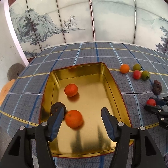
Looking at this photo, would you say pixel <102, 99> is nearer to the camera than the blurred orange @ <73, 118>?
No
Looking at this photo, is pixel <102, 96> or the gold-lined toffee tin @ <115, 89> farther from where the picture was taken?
Pixel <102, 96>, I'd say.
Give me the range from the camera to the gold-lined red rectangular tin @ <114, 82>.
It's roughly 188 millimeters from the lens.
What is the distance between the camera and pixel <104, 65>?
237 millimeters, roughly.
